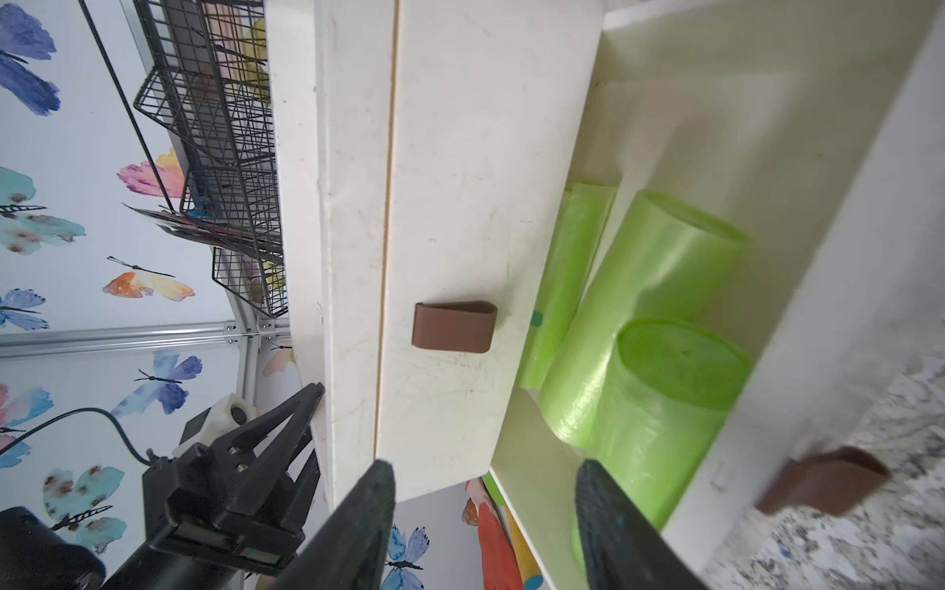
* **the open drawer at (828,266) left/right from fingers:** 8 centimetres right
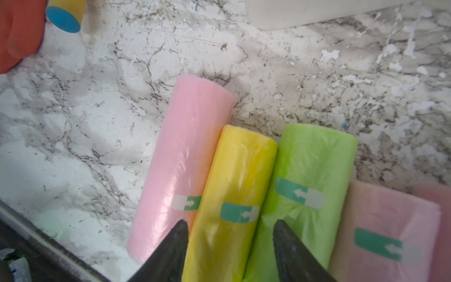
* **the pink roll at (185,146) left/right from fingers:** 3 centimetres left
